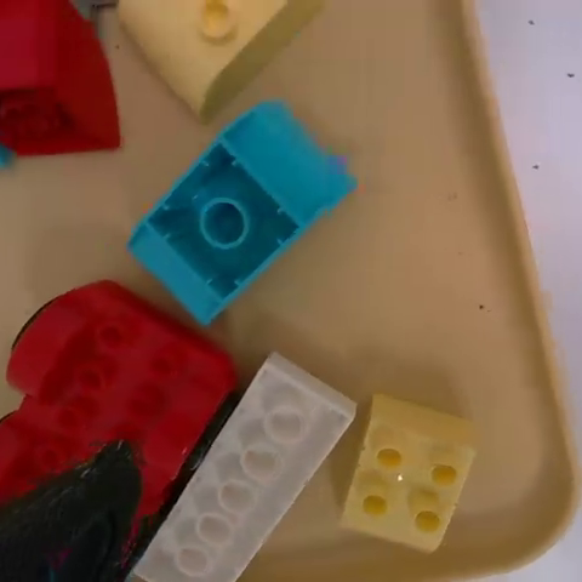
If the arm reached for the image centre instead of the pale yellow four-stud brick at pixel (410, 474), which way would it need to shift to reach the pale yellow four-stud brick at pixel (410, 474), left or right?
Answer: right
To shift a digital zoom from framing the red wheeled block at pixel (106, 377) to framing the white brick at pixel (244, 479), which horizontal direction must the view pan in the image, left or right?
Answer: right
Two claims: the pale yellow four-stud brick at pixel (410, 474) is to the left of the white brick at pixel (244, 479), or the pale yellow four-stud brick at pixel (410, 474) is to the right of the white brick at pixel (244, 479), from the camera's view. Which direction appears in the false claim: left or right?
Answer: left
